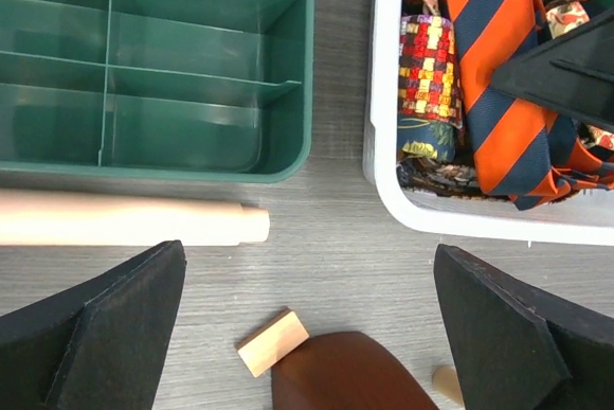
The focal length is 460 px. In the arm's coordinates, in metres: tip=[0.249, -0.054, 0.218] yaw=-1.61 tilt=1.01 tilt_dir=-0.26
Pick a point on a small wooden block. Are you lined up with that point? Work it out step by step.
Small wooden block: pixel (280, 337)
Where the gripper would land if lowered vertically: (221, 241)
Gap right in the image ≈ 0.047 m
Gap up in the image ≈ -0.071 m
Image right, in the arm's axes = (cos(yaw), sin(yaw)) = (cos(-1.61), sin(-1.61)) = (-0.039, -0.999)
Image up, in the arm's axes = (-sin(yaw), cos(yaw)) = (0.999, -0.039)
Move = gap right × image right + gap up × image up = 0.047 × (-0.039, -0.999) + (-0.071) × (0.999, -0.039) = (-0.073, -0.044) m
Goal = tip + move = (0.249, -0.054) + (-0.073, -0.044) = (0.176, -0.098) m
Length of the move = √((-0.073)² + (-0.044)²) = 0.085 m
Lined up (within 0.02 m)? 0.085 ≥ 0.02, so no
